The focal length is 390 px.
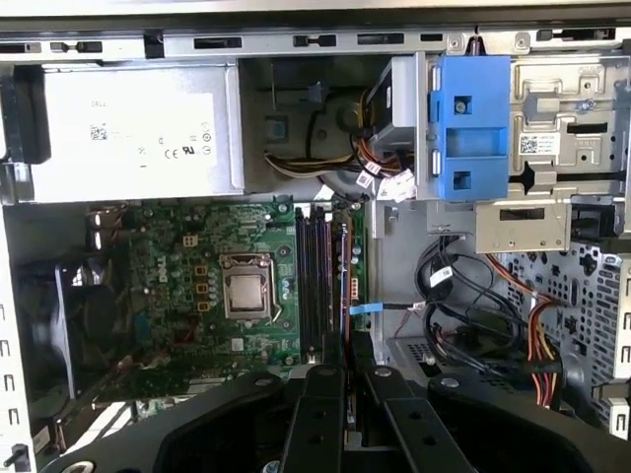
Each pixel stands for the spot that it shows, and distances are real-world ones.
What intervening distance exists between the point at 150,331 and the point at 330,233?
21.1 centimetres

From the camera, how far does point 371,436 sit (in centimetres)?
10.9

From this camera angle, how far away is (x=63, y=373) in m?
0.260

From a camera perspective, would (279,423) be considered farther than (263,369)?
No

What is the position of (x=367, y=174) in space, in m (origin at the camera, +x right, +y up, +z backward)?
(0.047, 0.060, -0.355)

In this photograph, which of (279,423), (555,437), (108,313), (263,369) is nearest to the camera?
(555,437)

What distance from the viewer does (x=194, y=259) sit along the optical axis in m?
0.389

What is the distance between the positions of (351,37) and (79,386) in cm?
28.3

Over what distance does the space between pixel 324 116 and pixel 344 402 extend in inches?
12.83

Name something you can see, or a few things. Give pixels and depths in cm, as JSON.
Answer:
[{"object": "power supply box", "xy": [128, 139], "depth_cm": 23.4}, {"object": "square silver chip", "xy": [244, 294], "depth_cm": 38.9}, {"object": "green circuit board", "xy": [176, 306], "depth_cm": 39.5}]

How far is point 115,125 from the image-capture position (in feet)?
0.764

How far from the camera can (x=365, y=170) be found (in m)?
0.352

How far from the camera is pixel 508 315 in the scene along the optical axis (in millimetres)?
330

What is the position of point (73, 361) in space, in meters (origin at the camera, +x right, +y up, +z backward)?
(-0.162, -0.080, -0.257)

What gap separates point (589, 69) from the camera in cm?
23.1

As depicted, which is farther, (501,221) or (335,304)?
(335,304)

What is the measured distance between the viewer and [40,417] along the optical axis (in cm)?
25.3

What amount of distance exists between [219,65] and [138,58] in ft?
0.148
